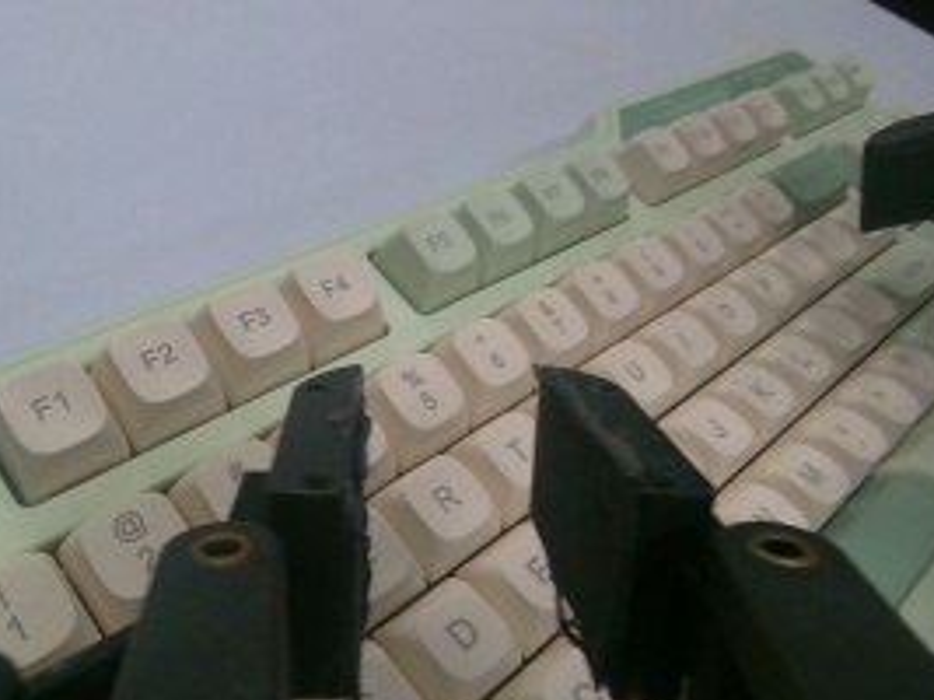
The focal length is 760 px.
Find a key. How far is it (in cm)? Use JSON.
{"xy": [57, 442], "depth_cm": 11.5}
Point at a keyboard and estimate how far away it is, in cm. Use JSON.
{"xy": [659, 260], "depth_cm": 17.9}
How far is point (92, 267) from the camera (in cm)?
19.0
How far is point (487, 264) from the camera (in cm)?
16.8
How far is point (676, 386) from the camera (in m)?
0.17
